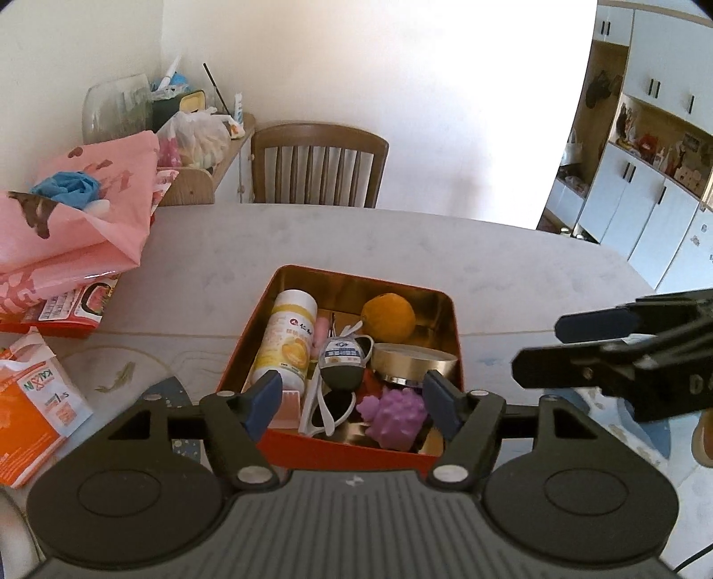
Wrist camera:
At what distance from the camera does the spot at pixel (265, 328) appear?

Roughly 31 cm

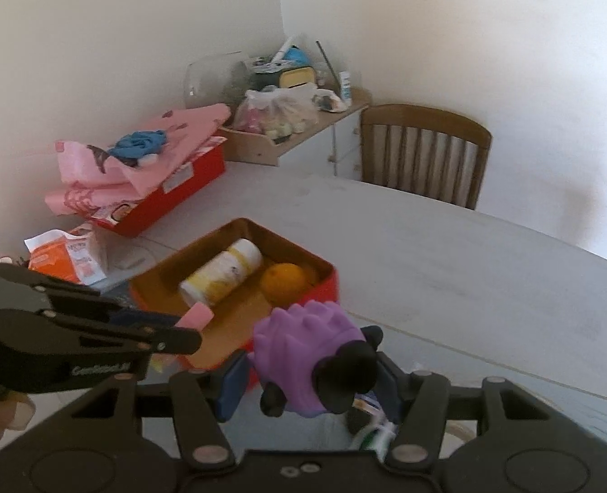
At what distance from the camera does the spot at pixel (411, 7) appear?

Roughly 85 cm

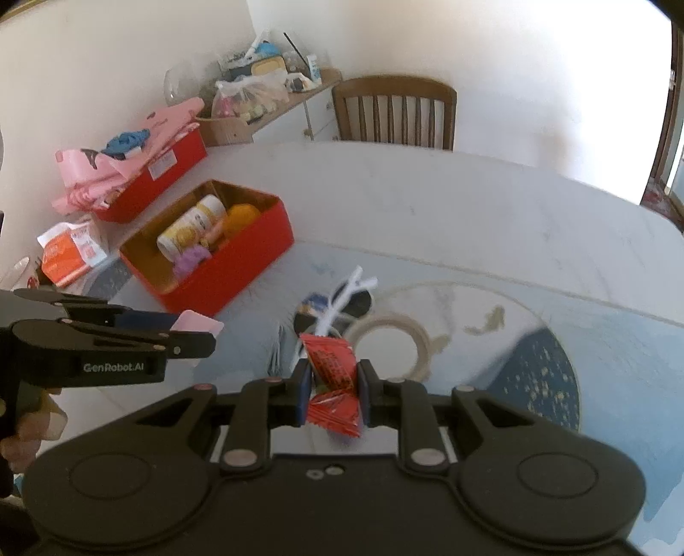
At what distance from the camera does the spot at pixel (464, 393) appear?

Roughly 8 cm

